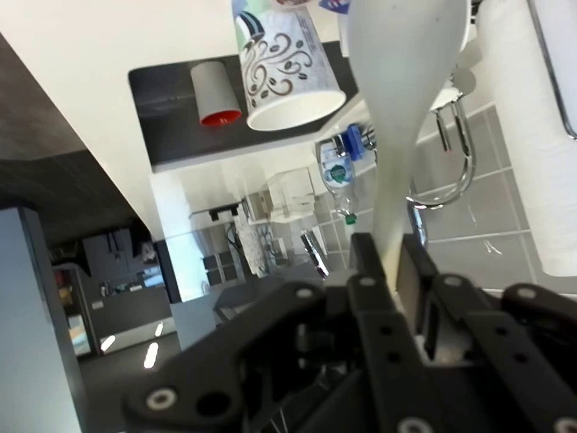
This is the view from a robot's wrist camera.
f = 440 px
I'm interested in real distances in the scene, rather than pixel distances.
> Find the distance between pixel (212,33) and pixel (291,183). Roughly is fine.
About 4 feet
> Work out whether pixel (15,269) or the plastic spoon at (397,121) is the more distant one.
Pixel (15,269)
